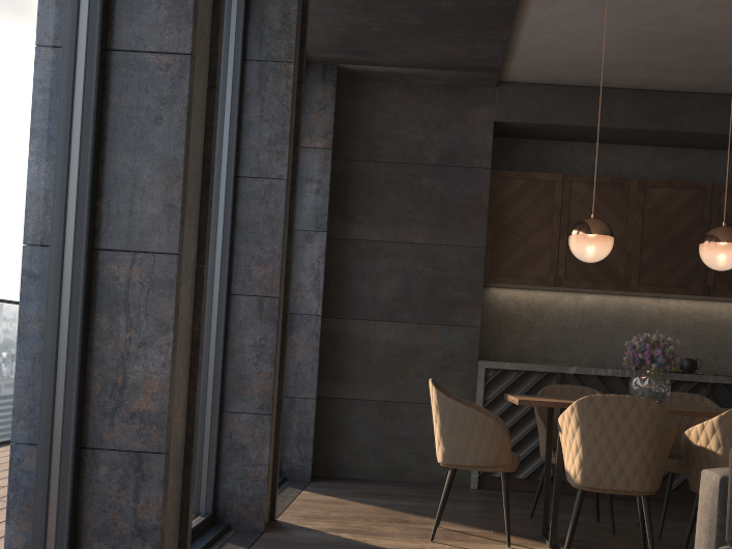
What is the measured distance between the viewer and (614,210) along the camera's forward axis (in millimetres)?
6997

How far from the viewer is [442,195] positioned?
22.8ft

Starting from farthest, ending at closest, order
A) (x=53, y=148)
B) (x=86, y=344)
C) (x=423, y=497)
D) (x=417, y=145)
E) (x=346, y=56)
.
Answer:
1. (x=417, y=145)
2. (x=346, y=56)
3. (x=423, y=497)
4. (x=86, y=344)
5. (x=53, y=148)

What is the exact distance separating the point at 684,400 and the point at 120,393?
3.90 metres

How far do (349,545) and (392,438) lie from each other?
243cm

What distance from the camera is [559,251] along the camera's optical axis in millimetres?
6991

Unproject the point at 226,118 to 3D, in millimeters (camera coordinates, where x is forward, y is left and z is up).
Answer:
(4653, 690, 765)

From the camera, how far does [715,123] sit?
687cm

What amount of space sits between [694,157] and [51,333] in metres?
5.99

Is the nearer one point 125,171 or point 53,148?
point 53,148

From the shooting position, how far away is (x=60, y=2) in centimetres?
262

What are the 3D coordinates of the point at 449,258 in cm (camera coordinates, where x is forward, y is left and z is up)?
(690, -63, 12)

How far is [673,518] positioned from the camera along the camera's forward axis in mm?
5812

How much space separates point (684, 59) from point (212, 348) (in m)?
3.80

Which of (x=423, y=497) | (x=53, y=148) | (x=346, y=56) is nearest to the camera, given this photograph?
(x=53, y=148)

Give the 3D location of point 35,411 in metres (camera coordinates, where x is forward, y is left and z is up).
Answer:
(2.52, 0.91, -0.38)

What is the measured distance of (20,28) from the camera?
7.80 ft

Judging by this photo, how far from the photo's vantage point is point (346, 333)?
6.90m

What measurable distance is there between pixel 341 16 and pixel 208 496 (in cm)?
304

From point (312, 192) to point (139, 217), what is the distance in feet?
12.8

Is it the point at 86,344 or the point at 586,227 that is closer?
the point at 86,344

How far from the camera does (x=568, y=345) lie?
7263 mm

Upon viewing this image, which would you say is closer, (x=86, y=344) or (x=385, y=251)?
(x=86, y=344)
